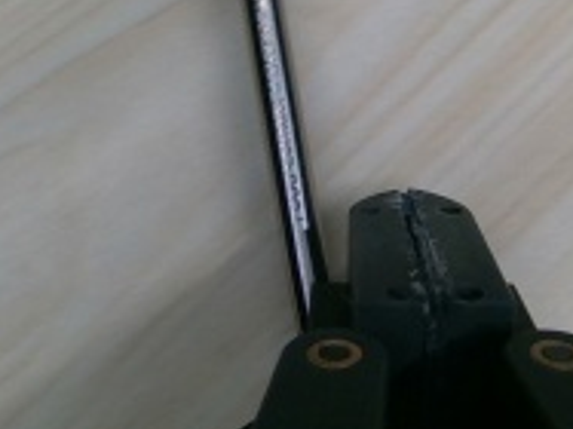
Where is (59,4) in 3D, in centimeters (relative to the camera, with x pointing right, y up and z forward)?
(-4.0, 3.8, 12.2)

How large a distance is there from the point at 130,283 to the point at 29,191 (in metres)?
0.024

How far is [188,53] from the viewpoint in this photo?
12.0 cm

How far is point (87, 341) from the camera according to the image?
0.372 feet

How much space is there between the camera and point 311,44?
0.393 ft

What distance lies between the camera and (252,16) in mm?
119

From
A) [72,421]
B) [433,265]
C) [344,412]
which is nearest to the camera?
[344,412]

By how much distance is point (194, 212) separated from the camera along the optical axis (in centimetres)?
11.6

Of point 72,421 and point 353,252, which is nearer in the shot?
point 353,252

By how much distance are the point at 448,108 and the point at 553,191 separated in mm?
24

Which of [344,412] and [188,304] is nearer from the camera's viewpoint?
[344,412]

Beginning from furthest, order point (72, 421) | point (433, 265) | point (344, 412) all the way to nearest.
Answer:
point (72, 421), point (433, 265), point (344, 412)

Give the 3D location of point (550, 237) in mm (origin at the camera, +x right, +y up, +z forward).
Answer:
(46, -4, 113)

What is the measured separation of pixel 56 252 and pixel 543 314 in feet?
0.274

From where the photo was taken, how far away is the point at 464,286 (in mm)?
78

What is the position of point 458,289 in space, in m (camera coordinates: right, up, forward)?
(0.020, -0.009, 0.078)

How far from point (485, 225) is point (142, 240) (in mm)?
59

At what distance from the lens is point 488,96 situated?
117mm

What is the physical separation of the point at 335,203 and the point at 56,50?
0.056 meters

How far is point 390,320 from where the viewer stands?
7.6cm

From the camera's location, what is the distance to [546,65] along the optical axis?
0.386 ft

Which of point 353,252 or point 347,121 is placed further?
point 347,121
